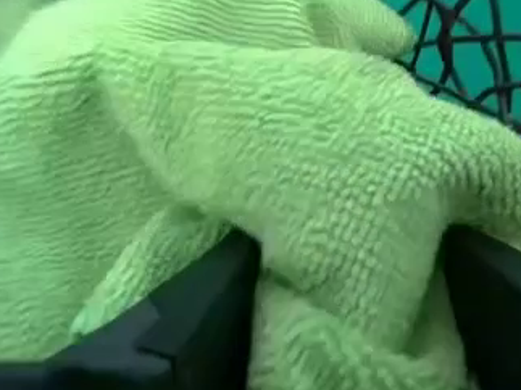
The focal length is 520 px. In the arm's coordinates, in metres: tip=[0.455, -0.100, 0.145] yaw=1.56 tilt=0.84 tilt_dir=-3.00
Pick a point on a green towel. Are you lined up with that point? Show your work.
Green towel: at (347, 203)
Where the gripper would land if lowered vertically: (349, 259)
Error right in the picture ≈ 0.002 m
Error up in the picture ≈ -0.002 m
Picture right, in the arm's axes = (cos(yaw), sin(yaw)) = (cos(1.56), sin(1.56)) = (0.011, 1.000)
Picture up, in the arm's axes = (-sin(yaw), cos(yaw)) = (-1.000, 0.011)
Move = error right · picture right + error up · picture up = 0.002 · (0.011, 1.000) + (-0.002) · (-1.000, 0.011) = (0.002, 0.002) m
Target = tip + move = (0.455, -0.100) + (0.002, 0.002) = (0.457, -0.098) m
Length of the move = √(0.002² + 0.002²) = 0.003 m
Lined up (within 0.02 m)? 0.003 < 0.02, so yes
